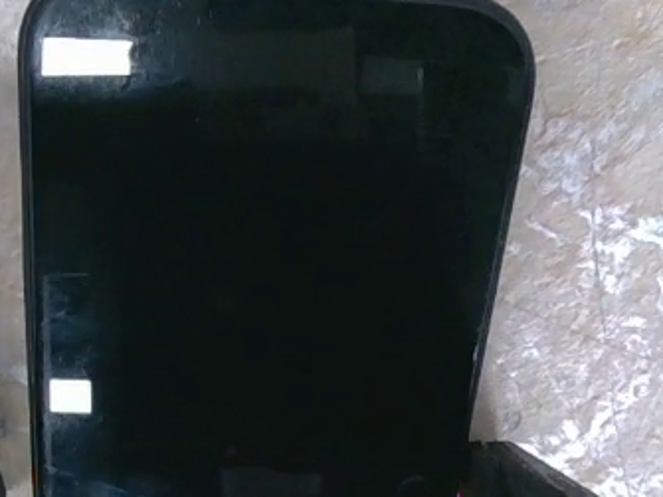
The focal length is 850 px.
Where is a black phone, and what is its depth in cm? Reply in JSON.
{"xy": [274, 121], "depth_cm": 12.1}
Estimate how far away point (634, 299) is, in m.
0.138
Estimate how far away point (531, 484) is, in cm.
12.0
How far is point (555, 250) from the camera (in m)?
0.135
